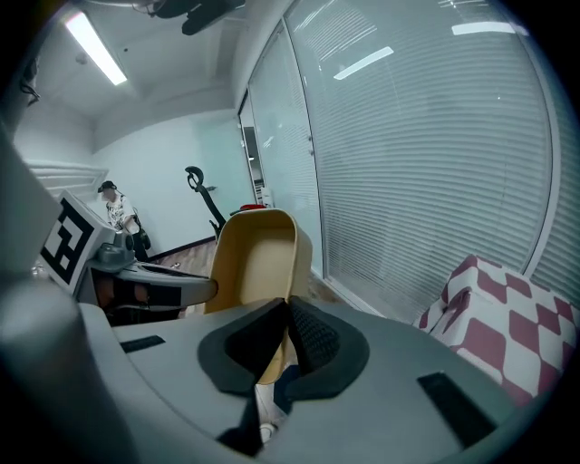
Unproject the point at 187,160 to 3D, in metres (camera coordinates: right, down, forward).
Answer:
(-1.702, -1.146, 1.894)

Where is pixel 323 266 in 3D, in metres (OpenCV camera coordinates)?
(0.306, 0.323, 1.094)

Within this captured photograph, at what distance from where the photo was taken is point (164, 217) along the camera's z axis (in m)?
1.953

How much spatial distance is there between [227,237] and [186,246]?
9.145ft

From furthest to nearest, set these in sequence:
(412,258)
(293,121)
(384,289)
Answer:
(293,121) > (384,289) > (412,258)

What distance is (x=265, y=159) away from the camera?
1459 mm

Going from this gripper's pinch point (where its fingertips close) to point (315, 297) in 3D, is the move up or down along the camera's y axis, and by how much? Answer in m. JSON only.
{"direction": "down", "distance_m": 0.511}

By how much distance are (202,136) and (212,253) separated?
6.606 feet

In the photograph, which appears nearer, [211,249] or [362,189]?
[362,189]

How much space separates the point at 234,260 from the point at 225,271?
0.018 m

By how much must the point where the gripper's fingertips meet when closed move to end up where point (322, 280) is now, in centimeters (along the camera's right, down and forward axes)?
(32.0, 41.6, 105.4)

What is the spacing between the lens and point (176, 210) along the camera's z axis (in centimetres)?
202.6

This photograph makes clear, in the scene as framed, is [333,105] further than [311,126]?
No

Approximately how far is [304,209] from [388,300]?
85.8 cm

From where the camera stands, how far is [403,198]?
429mm

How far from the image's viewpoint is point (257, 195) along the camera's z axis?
2613mm

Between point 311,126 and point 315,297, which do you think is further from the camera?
point 315,297

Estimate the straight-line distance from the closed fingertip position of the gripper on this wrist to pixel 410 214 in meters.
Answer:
0.585

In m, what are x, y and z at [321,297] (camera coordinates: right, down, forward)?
(0.275, 0.563, 1.019)

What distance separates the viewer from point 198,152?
193.7cm

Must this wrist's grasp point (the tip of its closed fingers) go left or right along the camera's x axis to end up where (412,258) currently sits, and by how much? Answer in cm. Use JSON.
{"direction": "right", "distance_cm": 53.4}

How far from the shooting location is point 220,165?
2167mm

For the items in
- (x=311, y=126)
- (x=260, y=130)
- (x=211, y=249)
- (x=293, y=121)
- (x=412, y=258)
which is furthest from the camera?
(x=211, y=249)

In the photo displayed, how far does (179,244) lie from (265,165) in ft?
7.075

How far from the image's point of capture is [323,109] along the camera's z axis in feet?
1.937

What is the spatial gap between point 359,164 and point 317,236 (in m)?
0.616

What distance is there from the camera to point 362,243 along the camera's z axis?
69.3 centimetres
